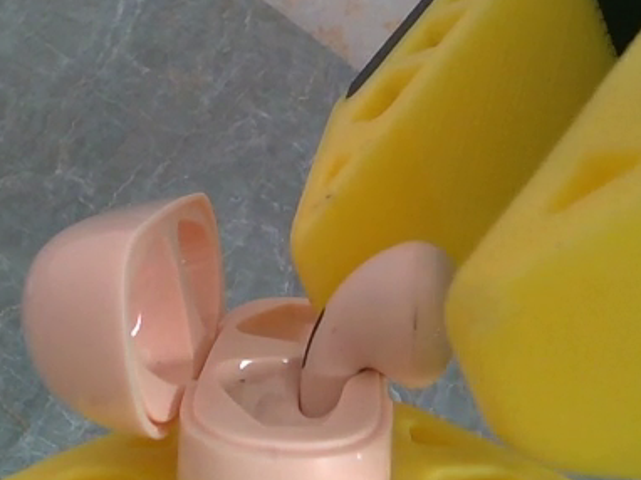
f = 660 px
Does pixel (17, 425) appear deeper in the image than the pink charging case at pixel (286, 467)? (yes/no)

yes

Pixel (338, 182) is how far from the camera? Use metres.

0.079m

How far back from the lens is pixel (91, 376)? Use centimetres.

5.6cm

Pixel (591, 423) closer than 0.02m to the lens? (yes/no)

no

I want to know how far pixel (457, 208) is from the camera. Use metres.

0.084m

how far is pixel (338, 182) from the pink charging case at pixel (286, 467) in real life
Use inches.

1.4in

